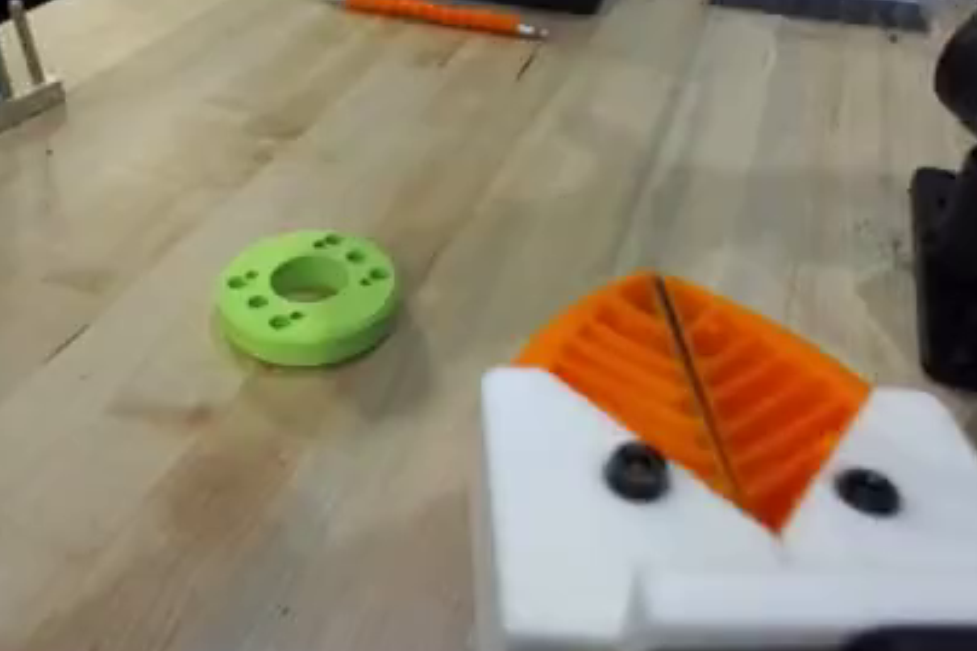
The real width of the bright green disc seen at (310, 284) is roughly 8.5 centimeters.
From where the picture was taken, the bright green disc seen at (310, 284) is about 45.1 centimeters away.
